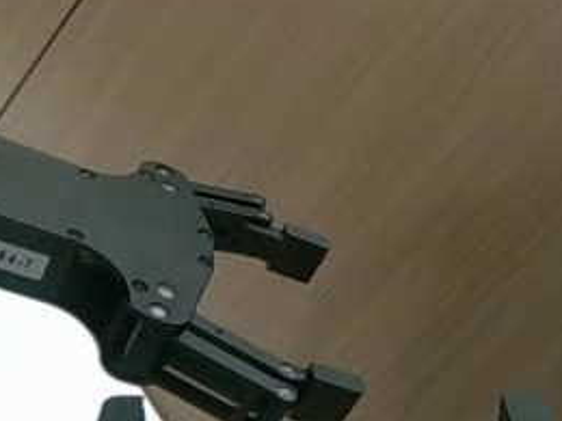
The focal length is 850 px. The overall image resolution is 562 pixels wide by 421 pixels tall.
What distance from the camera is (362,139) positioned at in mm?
556

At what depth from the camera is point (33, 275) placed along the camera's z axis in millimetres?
248

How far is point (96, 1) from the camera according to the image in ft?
2.382

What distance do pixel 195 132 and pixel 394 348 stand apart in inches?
8.99

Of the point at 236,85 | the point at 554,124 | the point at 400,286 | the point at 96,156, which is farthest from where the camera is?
the point at 96,156

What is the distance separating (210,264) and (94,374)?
1.148 ft

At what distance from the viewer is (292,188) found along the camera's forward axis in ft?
1.897

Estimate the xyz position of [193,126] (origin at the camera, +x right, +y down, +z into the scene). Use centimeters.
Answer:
(-6.6, -6.3, 63.9)

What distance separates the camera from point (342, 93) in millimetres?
569

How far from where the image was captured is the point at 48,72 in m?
0.745

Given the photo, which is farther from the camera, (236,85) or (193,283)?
(236,85)

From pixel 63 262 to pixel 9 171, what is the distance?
0.034m

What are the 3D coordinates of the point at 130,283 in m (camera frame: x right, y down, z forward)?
(-0.043, 0.021, 0.240)

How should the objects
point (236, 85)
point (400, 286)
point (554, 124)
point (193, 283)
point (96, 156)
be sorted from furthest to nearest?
point (96, 156), point (236, 85), point (400, 286), point (554, 124), point (193, 283)

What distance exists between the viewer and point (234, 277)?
0.592 m

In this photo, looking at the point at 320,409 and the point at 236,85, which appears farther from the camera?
the point at 236,85

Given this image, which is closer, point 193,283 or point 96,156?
point 193,283

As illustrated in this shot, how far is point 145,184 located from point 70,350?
338 millimetres

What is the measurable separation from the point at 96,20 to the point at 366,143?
29.6cm

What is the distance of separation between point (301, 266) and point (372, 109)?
0.251 metres

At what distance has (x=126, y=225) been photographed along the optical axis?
0.863 ft

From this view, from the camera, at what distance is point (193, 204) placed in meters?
0.291

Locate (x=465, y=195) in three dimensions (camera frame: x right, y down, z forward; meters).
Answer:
(0.110, -0.009, 0.509)
